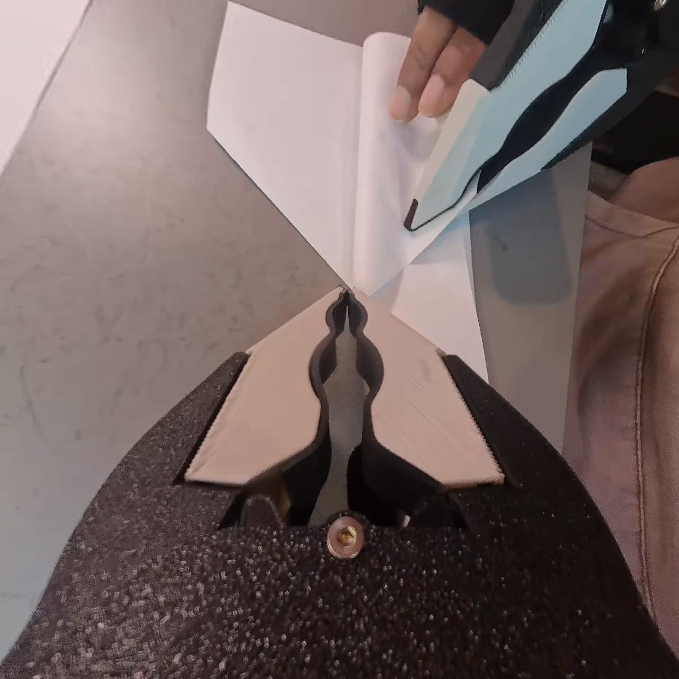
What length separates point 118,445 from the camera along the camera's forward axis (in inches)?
5.50

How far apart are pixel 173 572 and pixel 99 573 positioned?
1.4 cm

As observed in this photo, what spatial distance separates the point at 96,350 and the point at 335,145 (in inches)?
6.03

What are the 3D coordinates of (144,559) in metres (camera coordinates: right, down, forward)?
(-0.031, 0.035, 0.056)

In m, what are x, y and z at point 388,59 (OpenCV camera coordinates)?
(0.030, -0.166, 0.188)

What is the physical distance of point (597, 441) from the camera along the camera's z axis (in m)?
0.185

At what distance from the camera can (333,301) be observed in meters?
0.125

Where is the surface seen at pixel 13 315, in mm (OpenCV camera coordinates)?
(-134, -11, 142)

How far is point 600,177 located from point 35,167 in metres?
0.421

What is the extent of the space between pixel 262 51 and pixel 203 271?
13.3 cm

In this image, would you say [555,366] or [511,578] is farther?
[555,366]

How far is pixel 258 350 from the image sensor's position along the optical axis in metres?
0.100

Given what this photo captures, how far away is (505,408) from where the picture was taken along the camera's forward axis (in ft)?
0.260

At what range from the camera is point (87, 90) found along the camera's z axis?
0.163 metres

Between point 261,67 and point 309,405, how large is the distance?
19.6cm

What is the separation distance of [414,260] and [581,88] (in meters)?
0.094

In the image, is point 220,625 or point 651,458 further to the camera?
point 651,458

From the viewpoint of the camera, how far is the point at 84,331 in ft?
0.475

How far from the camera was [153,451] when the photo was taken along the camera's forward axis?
72 millimetres

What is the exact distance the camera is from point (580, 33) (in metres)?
0.107

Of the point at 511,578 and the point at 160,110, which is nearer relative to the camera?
the point at 511,578
